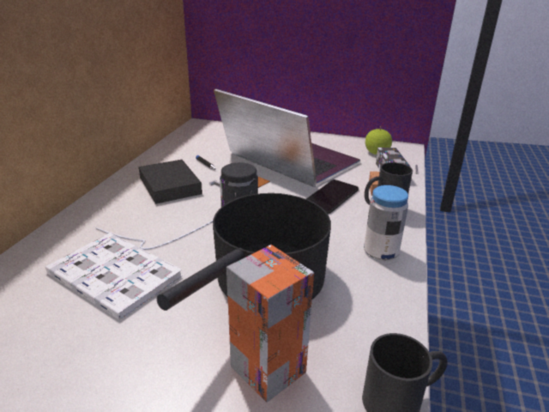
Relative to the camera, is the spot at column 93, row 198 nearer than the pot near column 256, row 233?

no

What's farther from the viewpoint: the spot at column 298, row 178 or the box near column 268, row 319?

spot at column 298, row 178

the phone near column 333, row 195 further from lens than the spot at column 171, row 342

yes

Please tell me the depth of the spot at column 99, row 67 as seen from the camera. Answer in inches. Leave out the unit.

41.4

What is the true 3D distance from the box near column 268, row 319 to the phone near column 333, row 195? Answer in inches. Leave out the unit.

23.5

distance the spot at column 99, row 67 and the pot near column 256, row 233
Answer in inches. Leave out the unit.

22.0

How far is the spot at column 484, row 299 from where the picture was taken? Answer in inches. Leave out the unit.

70.7

